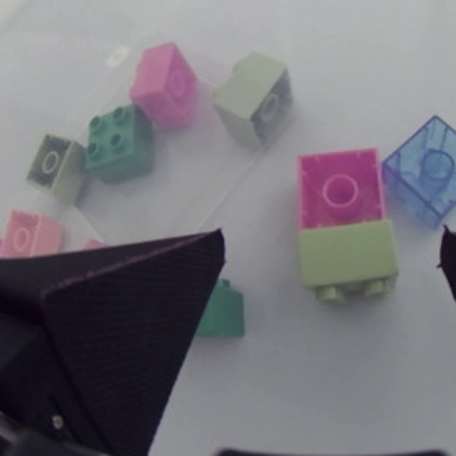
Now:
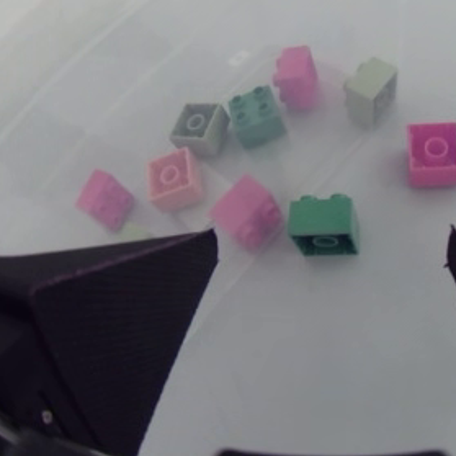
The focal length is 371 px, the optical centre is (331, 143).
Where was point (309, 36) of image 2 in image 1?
[195, 21]
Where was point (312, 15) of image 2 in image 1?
out of view
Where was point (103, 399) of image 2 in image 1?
on the gripper
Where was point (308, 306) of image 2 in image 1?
[191, 399]
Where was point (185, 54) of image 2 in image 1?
[64, 57]
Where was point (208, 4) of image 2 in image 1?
out of view
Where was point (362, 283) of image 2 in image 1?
[251, 376]
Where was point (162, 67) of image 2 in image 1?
[41, 76]
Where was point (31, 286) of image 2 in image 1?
on the gripper
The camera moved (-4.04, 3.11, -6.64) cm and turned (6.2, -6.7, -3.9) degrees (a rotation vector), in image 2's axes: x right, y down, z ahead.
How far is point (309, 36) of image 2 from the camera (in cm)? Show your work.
Match in image 1: (195, 21)
Lens distortion: too large to triangulate
Depth by eye: about 31.3 cm
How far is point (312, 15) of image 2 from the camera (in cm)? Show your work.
Match in image 1: out of view, so can't triangulate
Depth by eye: about 33.2 cm
